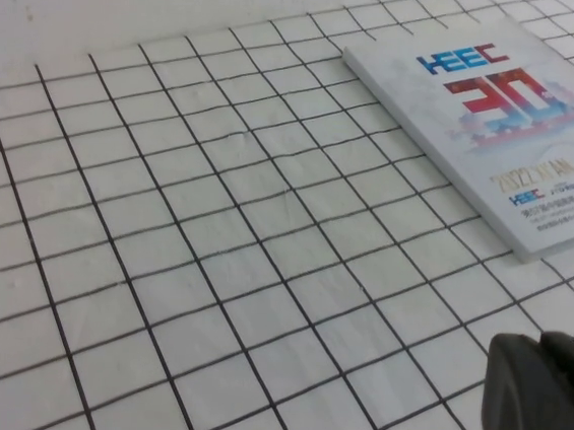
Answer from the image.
The depth at the book at (520, 136) is 55.0 centimetres.
Comparing point (26, 61) with point (420, 293), the nearer to the camera is point (420, 293).
The vector from point (517, 333) to point (420, 293) has a length of 6.9 centimetres.
The distance between the camera and point (562, 25) comes out to 72.6 centimetres.
Looking through the camera, point (517, 333) is about 41.6 centimetres away.
